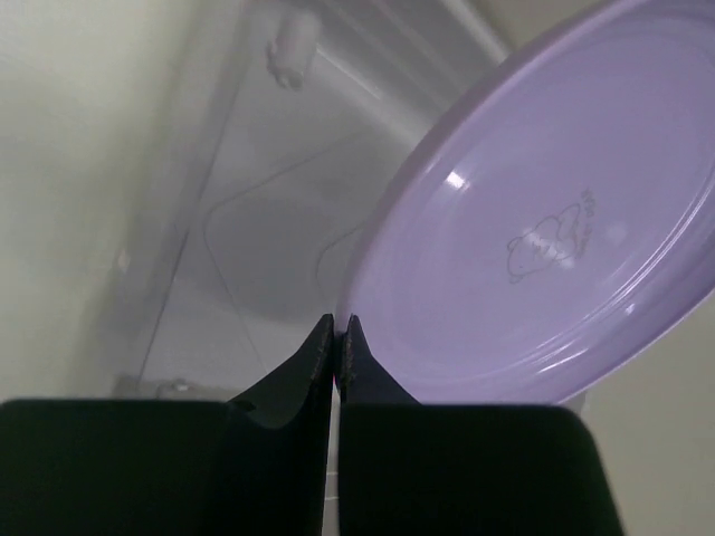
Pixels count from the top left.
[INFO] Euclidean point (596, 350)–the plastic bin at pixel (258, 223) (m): 0.241
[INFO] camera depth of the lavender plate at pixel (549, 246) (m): 0.187
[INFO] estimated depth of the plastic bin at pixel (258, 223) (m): 0.336
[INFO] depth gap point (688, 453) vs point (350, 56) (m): 0.325
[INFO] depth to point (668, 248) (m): 0.212
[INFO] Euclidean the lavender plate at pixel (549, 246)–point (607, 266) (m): 0.050
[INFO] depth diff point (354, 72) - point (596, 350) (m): 0.134
